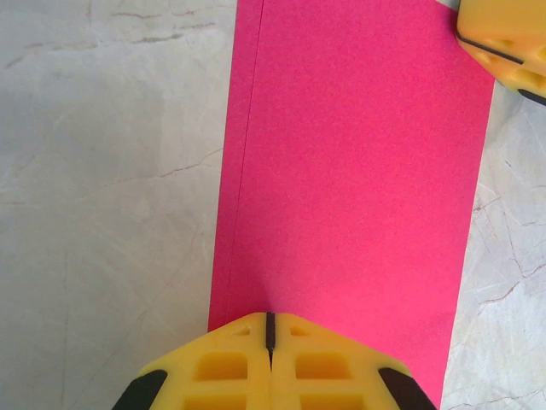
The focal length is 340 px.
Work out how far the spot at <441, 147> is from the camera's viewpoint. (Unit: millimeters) 113 mm
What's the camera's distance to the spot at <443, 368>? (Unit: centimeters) 14.0 cm
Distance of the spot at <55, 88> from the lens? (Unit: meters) 0.062 m
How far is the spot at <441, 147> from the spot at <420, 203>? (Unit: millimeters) 21 mm
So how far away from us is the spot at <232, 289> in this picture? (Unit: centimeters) 8.7 cm
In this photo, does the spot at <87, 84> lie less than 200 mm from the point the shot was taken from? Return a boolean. true
